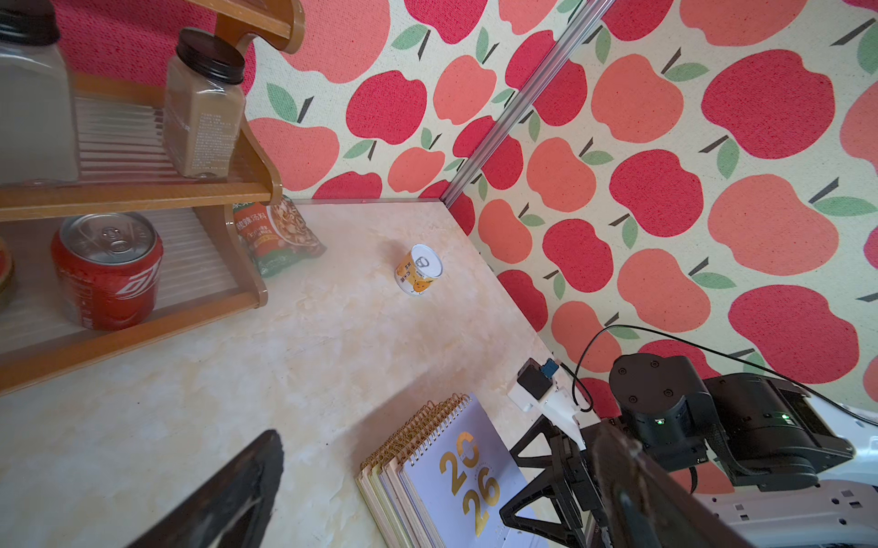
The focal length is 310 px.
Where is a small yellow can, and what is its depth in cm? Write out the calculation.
Location: (419, 269)
Edges: (402, 289), (434, 252)
Size in pixels = √((434 - 402)² + (289 - 252)²) = 49 px
Physical size ≈ 9.3 cm
Distance from the camera = focal length × physical size / size in pixels = 310 × 9.3 / 49 = 58.8 cm
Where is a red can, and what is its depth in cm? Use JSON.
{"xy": [108, 250], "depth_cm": 24.2}
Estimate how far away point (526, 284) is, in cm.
87.3
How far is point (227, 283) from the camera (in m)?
0.399
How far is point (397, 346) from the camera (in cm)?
50.5
